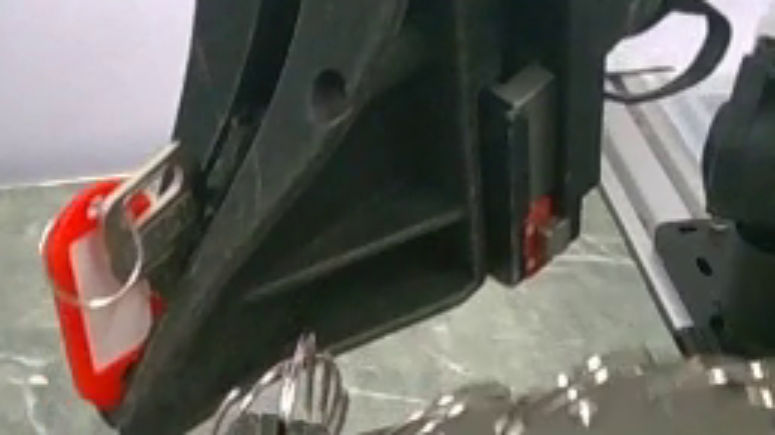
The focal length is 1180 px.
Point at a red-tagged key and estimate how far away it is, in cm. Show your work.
Location: (106, 316)
Endpoints: (57, 308), (148, 286)
Apparent size = sqrt((148 - 57)**2 + (308 - 286)**2) = 94 px
True size ~ 1.7 cm
Depth = focal length * true size / apparent size = 1180 * 1.7 / 94 = 21.3 cm
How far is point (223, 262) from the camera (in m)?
0.209
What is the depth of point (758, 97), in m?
0.481
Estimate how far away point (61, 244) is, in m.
0.194
